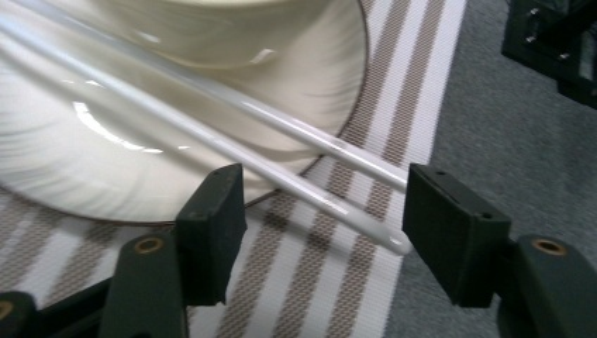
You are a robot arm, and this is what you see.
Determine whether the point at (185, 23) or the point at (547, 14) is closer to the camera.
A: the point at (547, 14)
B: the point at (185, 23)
B

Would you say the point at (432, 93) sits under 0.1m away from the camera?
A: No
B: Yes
A

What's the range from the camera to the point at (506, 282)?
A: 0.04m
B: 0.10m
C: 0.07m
C

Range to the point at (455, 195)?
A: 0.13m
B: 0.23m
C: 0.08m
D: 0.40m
C

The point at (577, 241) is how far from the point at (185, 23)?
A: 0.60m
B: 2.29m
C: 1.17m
C

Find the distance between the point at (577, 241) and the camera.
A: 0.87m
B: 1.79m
A

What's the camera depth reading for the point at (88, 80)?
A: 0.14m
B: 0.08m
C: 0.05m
A

